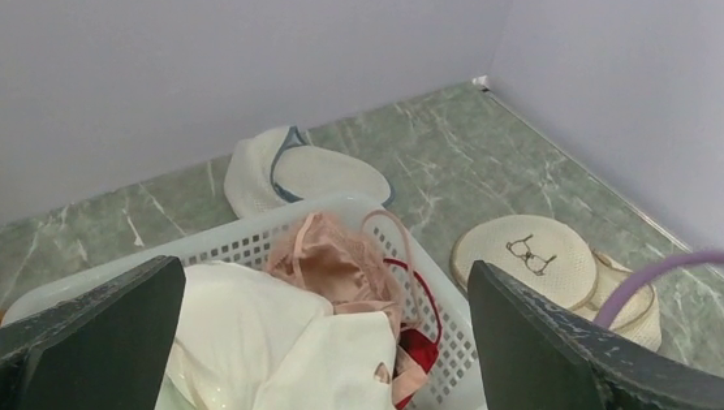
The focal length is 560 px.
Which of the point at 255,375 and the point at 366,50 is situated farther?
the point at 366,50

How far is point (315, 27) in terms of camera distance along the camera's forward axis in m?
0.71

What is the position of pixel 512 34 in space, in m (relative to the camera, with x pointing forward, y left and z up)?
(0.934, -0.248, 0.282)

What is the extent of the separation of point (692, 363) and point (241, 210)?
52.5 centimetres

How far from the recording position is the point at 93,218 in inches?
25.17

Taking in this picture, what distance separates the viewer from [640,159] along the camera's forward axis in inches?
32.33

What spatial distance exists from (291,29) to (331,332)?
1.313 ft

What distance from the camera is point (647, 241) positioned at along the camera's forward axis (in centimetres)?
75.1

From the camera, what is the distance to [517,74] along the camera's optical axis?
95.2 centimetres

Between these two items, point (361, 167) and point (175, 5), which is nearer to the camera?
point (175, 5)

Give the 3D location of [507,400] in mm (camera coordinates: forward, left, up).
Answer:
(115, -30, -40)

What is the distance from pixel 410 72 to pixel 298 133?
9.15 inches

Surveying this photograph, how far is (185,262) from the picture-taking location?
0.50 metres

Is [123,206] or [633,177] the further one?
[633,177]

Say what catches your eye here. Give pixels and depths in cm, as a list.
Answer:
- basket [449, 318]: 50.0 cm

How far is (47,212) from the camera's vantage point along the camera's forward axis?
0.64 metres

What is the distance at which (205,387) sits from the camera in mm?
389

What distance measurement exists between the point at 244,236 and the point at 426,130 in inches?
16.16
